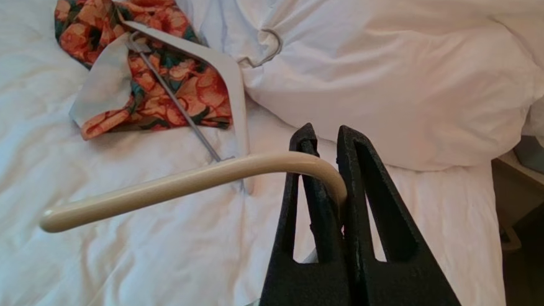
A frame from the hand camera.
### I want to know how far the spot at pixel (197, 305) is from the camera. Report lengths in centimetres. Number only.
50.9

### Depth estimate for the spot at pixel (241, 60), please. Report lengths in centimetres. Number only.
76.8

### How far is the pillow at (399, 41) from me, looking through this camera (centimetres)? Number only.
73.0

### the camera and the spot at pixel (512, 200) more than 300 centimetres apart? (Y/N)
N

### How far is the pillow at (399, 41) to the spot at pixel (352, 85) (centimetres)? Number only.
12.1

### distance camera the spot at pixel (142, 20)
Report lengths in centimetres. Number only.
84.1

### what's the real distance the spot at pixel (197, 305) to the spot at pixel (142, 20)
Report lengths in centimetres. Number only.
59.5

